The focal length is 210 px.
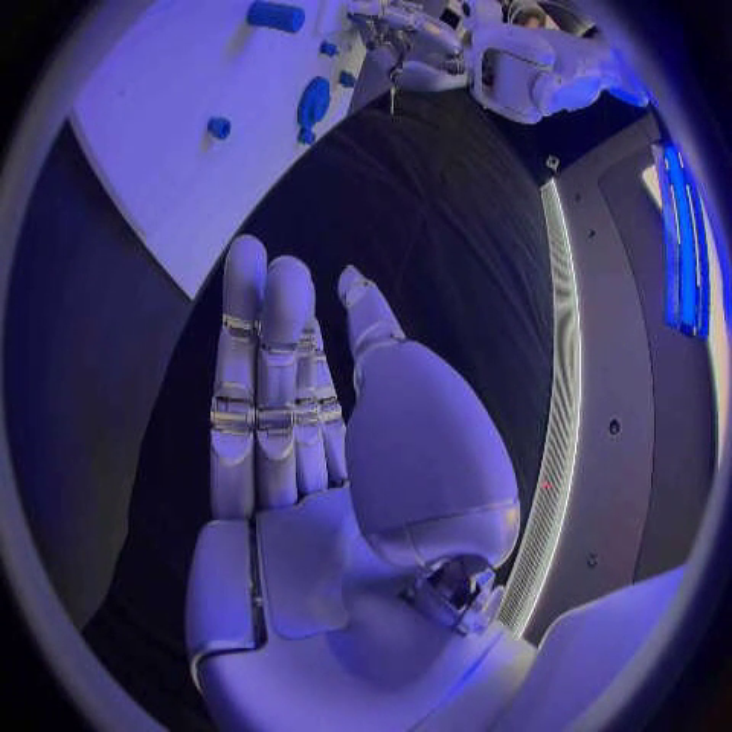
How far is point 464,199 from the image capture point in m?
0.878

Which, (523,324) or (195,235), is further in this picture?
(523,324)

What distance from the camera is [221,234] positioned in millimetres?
197

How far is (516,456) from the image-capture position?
2.776ft

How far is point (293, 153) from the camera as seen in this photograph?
0.769ft

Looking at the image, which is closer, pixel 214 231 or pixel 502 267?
pixel 214 231

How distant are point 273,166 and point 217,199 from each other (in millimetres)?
101

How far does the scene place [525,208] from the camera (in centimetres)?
121.2

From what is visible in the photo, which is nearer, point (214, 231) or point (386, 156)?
point (214, 231)

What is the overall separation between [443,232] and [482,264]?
0.851ft

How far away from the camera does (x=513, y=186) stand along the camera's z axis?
1190 millimetres

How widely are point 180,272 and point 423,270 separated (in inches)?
28.73

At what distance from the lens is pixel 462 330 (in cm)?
76.1

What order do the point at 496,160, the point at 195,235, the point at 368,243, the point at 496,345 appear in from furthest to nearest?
1. the point at 496,160
2. the point at 496,345
3. the point at 368,243
4. the point at 195,235

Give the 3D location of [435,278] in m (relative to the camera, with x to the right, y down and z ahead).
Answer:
(0.287, -0.268, 0.734)

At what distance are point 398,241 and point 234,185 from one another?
626 millimetres

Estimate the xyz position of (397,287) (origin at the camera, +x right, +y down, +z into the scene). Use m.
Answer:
(0.124, -0.212, 0.672)

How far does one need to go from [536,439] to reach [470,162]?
1.457 metres

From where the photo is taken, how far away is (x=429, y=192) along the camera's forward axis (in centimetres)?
78.0

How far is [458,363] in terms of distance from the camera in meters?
0.735

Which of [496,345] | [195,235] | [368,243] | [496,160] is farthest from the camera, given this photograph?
[496,160]

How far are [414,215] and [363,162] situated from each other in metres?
0.269

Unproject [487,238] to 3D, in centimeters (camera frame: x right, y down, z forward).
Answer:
(67.8, -54.5, 90.2)
